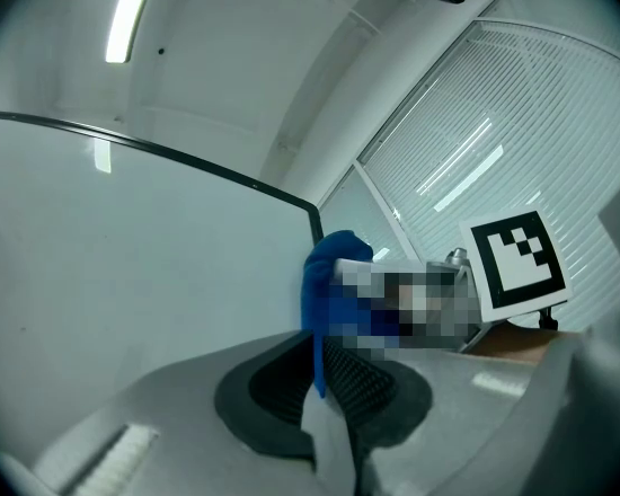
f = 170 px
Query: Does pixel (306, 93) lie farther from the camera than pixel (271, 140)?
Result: No.
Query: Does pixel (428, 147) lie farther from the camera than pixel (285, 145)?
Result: No.
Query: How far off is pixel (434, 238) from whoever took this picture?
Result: About 46.6 centimetres.
